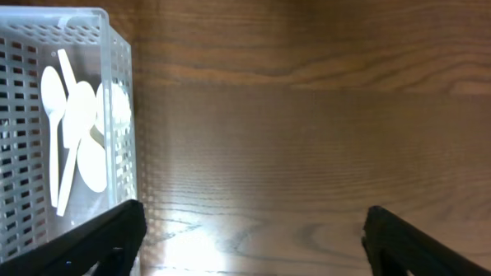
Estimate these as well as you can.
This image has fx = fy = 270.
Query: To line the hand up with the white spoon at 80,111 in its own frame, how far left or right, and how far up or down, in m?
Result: left 0.204 metres; down 0.042 metres
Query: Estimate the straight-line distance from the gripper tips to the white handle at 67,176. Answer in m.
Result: approx. 0.318 metres
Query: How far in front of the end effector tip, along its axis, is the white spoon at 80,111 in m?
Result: approx. 0.217 metres
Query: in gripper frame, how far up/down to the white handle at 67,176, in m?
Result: down 0.117 metres
